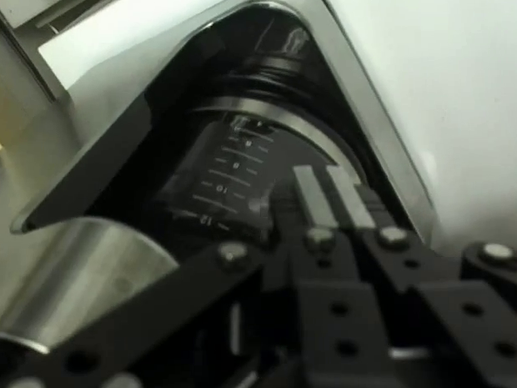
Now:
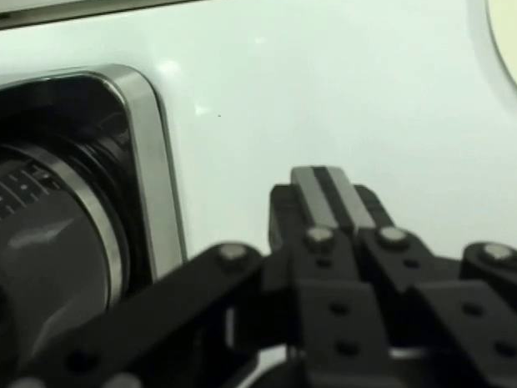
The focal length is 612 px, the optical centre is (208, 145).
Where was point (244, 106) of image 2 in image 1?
out of view
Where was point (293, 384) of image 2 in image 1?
on the gripper
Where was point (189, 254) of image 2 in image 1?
[401, 146]
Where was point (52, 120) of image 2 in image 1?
[223, 65]
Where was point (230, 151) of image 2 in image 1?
[415, 22]
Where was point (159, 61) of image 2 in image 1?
out of view
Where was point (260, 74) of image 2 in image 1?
out of view
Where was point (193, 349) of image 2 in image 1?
on the gripper
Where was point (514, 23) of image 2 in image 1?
out of view
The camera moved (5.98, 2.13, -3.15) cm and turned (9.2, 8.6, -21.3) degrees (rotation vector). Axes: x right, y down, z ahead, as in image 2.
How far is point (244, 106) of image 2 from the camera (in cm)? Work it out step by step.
Same point in image 1: out of view, so can't triangulate
Depth ≈ 40.4 cm
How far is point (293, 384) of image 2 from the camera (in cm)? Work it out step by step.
Same point in image 1: it moves with the camera, so can't triangulate
Depth ≈ 9.0 cm
